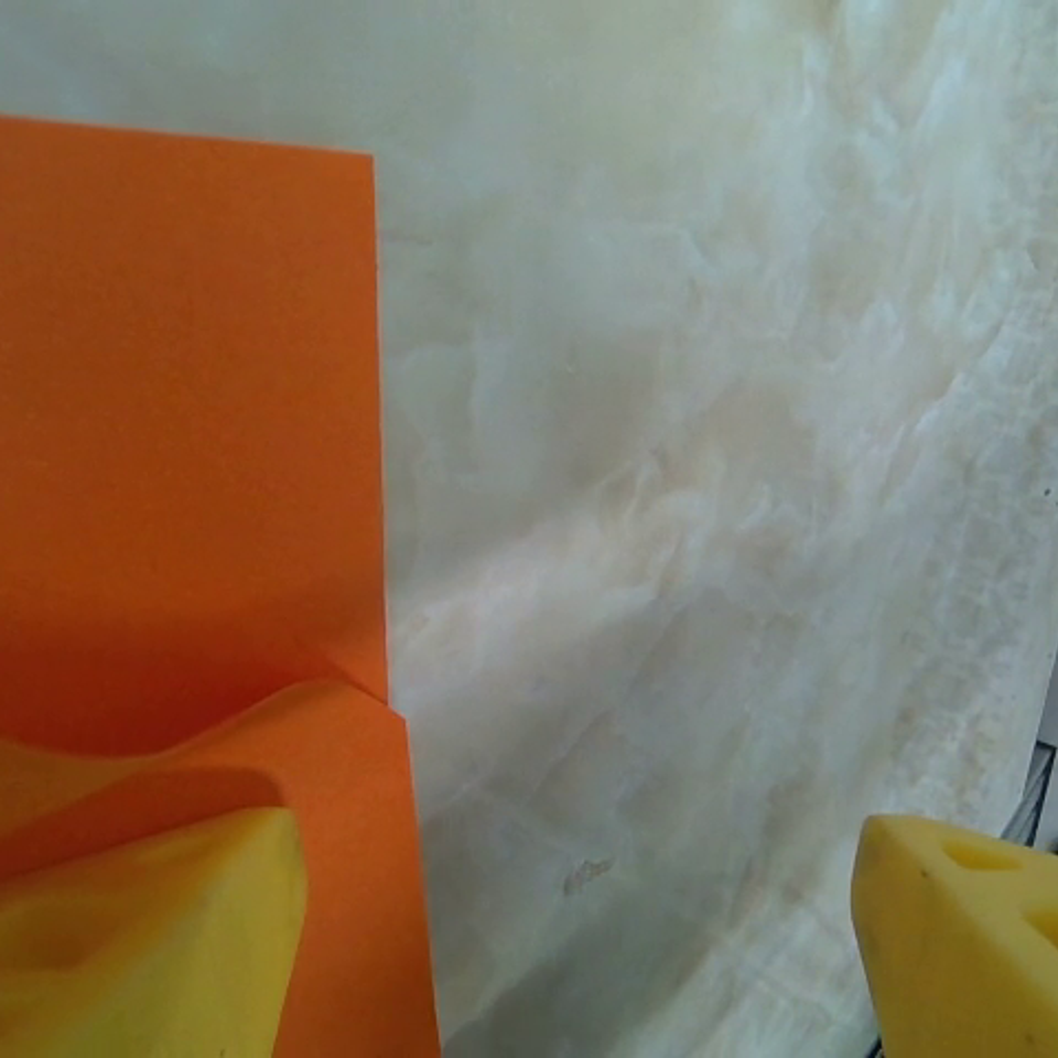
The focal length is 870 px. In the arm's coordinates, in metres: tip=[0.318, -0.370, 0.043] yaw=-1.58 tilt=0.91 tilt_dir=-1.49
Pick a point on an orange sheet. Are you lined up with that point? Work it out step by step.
Orange sheet: at (133, 402)
Going straight down, the gripper lands at: (408, 756)
Gap right in the image ≈ -0.024 m
Gap up in the image ≈ 0.049 m
Image right, in the arm's axes = (cos(yaw), sin(yaw)) = (cos(-1.58), sin(-1.58)) = (-0.009, -1.000)
Image up, in the arm's axes = (-sin(yaw), cos(yaw)) = (1.000, -0.009)
Move = gap right × image right + gap up × image up = -0.024 × (-0.009, -1.000) + 0.049 × (1.000, -0.009) = (0.049, 0.024) m
New position = tip + move = (0.318, -0.370) + (0.049, 0.024) = (0.367, -0.346) m
Distance to move = √(0.049² + 0.024²) = 0.055 m
Lined up (within 0.02 m)? 0.055 ≥ 0.02, so no
